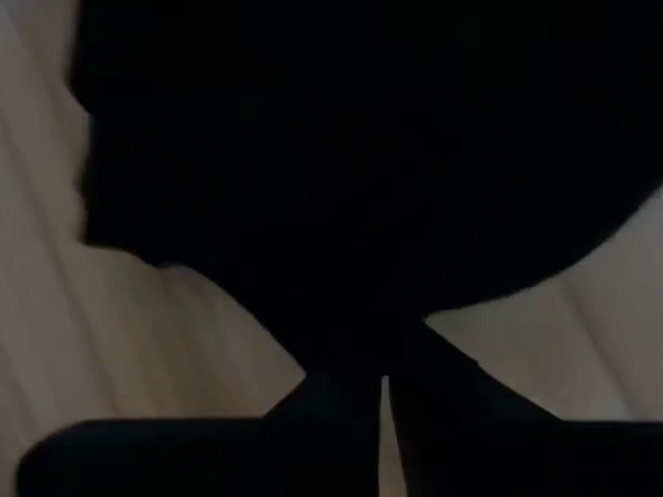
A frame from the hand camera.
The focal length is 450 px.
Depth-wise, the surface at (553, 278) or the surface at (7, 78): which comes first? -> surface at (553, 278)
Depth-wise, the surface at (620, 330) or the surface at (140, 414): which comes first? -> surface at (620, 330)
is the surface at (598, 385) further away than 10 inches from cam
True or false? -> false
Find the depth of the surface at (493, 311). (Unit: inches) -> 5.7
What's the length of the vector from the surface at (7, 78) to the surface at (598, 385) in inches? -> 9.6
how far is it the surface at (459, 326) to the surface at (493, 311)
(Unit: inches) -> 0.5
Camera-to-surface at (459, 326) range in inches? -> 5.8
